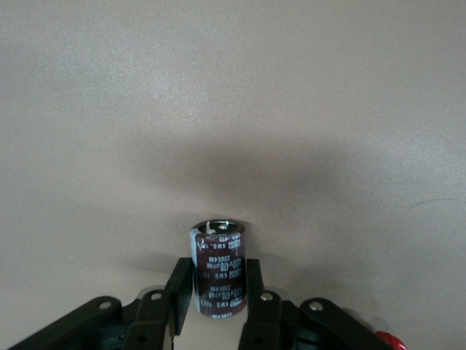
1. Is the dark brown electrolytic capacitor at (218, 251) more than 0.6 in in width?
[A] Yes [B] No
[A] Yes
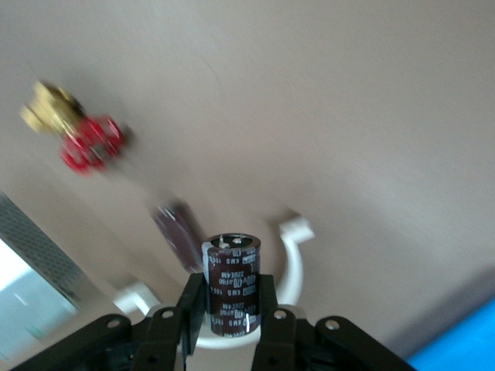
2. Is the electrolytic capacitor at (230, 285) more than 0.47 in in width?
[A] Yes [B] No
[A] Yes
